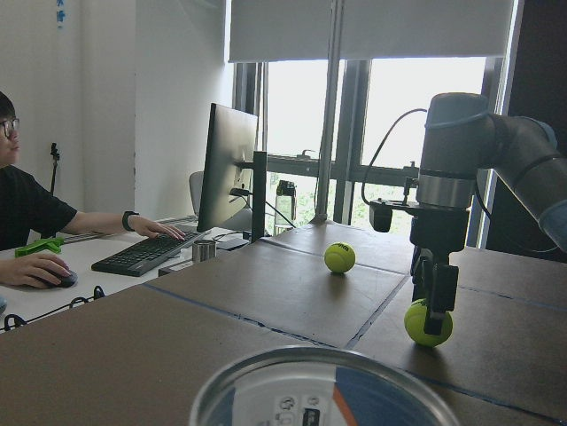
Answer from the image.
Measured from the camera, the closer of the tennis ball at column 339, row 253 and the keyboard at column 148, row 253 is the tennis ball.
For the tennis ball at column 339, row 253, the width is 6 cm.
